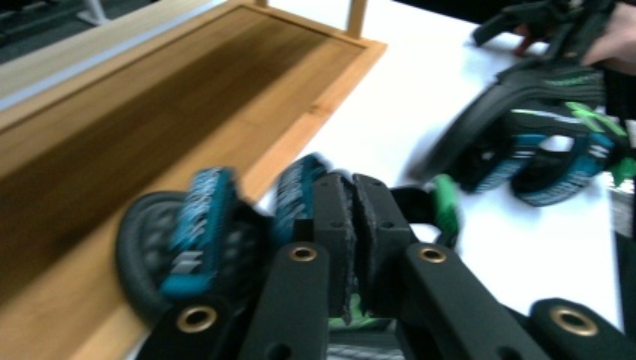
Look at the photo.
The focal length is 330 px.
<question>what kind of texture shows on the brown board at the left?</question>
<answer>wood grain</answer>
<question>Taking pixel (551, 230) as the reference, how far behind it is pixel (459, 44) in depth?</question>
<answer>18.4 cm</answer>
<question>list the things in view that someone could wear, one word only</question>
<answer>Sandals</answer>
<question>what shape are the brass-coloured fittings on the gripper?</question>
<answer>They're round, like small rings.</answer>
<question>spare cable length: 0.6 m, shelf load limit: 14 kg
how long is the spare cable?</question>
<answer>0.6 m</answer>
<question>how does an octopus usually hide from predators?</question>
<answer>It changes its skin colour and texture to blend in with its surroundings.</answer>
